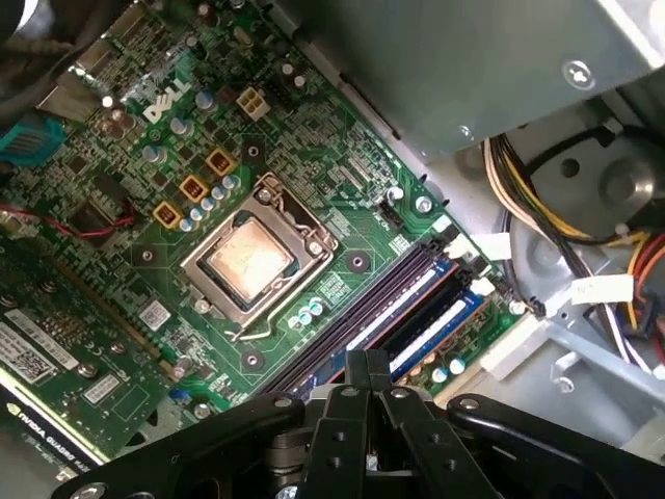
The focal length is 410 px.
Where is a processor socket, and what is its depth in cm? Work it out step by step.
Position in the image: (264, 254)
Endpoints: (212, 304), (307, 209)
Size in the image = sqrt((307 - 212)**2 + (304 - 209)**2) = 134 px
Physical size ~ 6.7 cm
Distance from the camera = focal length * physical size / size in the image = 410 * 6.7 / 134 = 20.5 cm
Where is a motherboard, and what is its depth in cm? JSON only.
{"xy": [227, 236], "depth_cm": 20.0}
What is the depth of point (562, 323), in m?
0.217
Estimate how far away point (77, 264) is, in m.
0.206
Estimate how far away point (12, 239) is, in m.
0.191
